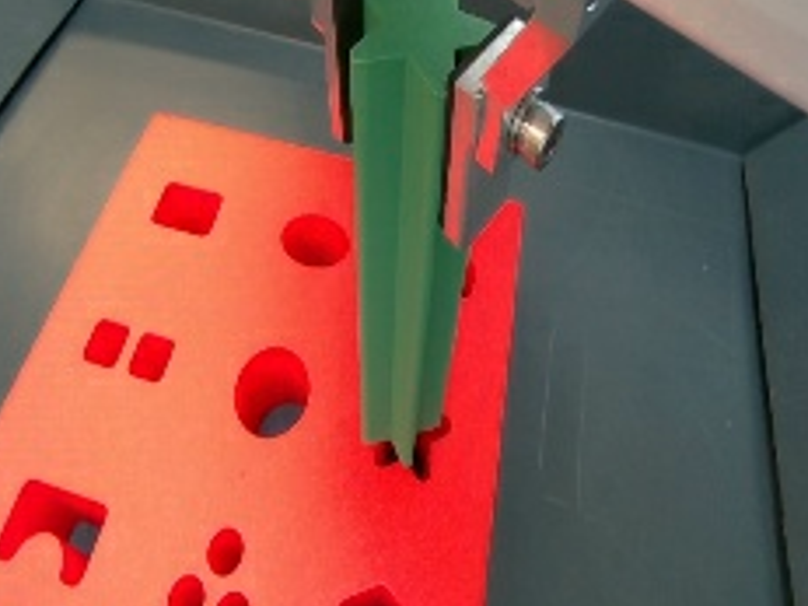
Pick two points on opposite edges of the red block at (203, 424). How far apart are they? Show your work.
Physical size ≈ 22.7 cm
Edges: (6, 404), (496, 455)
Size in the image = √((496 − 6)² + (455 − 404)²) = 493 px
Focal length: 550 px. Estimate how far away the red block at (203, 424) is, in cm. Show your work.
Depth = focal length × physical size / size in the image = 550 × 22.7 / 493 = 25.3 cm
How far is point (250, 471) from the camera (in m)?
0.240
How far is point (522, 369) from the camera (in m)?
0.317
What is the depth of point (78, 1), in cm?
45.7
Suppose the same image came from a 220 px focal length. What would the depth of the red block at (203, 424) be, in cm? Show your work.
Depth = focal length × physical size / size in the image = 220 × 22.7 / 493 = 10.1 cm
